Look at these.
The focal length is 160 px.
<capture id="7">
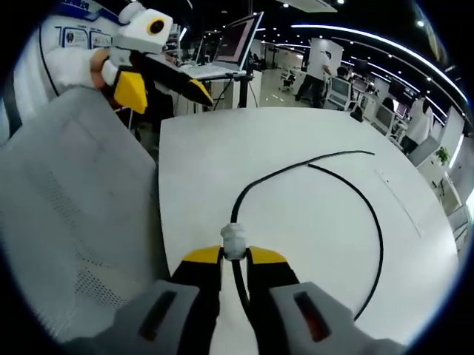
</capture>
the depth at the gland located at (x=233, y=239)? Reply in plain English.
Along the camera's viewing axis, the gland located at (x=233, y=239) is 12.0 cm out.
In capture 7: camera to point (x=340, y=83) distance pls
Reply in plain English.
The camera sees point (x=340, y=83) at a depth of 178.6 cm.
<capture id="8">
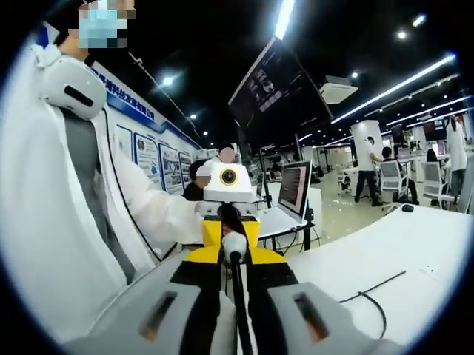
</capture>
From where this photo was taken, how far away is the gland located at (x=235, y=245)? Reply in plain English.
From the viewpoint of this photo, the gland located at (x=235, y=245) is 11.8 cm away.
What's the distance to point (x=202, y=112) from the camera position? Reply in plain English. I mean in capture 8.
The scene depth at point (x=202, y=112) is 354.2 cm.
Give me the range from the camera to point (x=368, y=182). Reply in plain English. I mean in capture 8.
In camera coordinates, point (x=368, y=182) has a depth of 246.8 cm.
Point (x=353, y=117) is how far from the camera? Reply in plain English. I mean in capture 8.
From where the picture was taken, point (x=353, y=117) is about 420.2 cm away.
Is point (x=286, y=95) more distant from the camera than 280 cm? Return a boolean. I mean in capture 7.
True
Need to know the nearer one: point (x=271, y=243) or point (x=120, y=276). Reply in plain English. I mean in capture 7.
Of point (x=271, y=243) and point (x=120, y=276), nearest the camera position is point (x=120, y=276).
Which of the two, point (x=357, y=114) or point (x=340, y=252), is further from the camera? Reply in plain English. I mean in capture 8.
Of point (x=357, y=114) and point (x=340, y=252), the one farther from the camera is point (x=357, y=114).
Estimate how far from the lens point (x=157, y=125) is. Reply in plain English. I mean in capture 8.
In camera coordinates, point (x=157, y=125) has a depth of 240.1 cm.
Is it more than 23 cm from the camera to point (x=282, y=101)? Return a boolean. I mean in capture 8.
True
